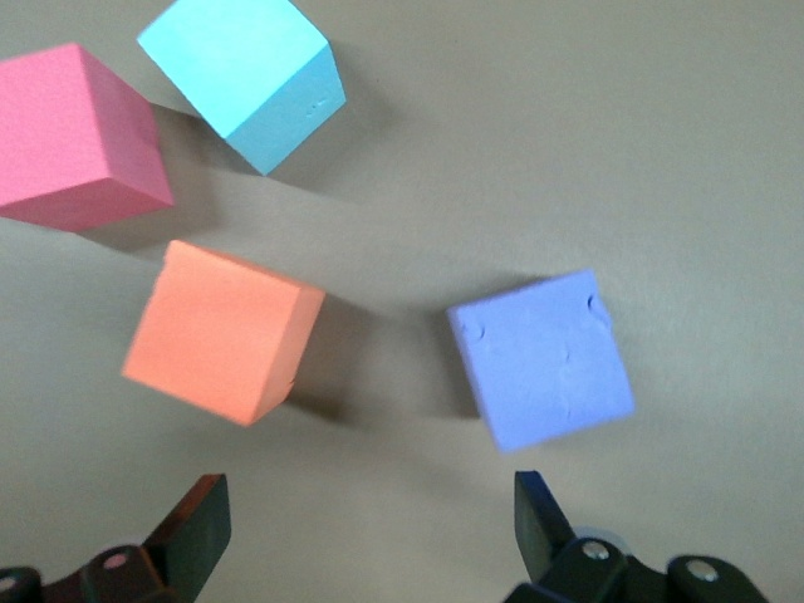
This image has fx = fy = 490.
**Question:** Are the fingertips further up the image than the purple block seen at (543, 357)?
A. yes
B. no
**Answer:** B.

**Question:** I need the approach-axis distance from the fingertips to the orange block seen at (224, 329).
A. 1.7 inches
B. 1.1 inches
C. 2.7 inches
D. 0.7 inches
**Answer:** A.

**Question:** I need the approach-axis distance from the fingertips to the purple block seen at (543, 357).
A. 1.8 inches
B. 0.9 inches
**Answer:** A.

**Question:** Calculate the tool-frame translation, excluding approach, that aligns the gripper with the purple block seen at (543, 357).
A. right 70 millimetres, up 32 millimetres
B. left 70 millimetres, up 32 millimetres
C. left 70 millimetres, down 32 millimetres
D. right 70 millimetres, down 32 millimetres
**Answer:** A.

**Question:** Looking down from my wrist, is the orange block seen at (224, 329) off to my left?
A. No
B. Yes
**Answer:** B.

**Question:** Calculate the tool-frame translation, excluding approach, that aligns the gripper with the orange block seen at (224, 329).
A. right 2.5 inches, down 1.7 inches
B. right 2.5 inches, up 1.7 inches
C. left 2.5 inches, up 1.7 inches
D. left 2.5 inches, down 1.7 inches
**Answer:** C.

